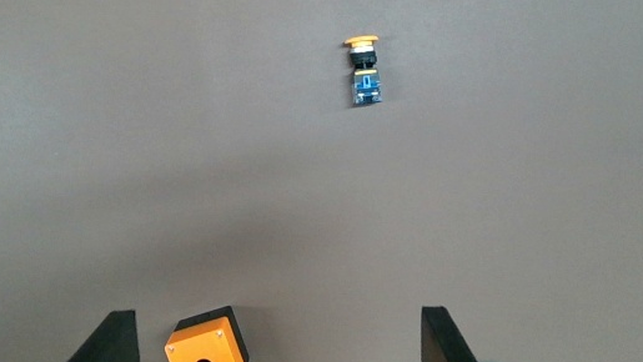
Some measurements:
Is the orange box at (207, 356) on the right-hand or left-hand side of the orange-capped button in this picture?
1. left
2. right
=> 1.
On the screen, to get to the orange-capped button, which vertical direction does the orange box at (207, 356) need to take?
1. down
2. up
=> 2.
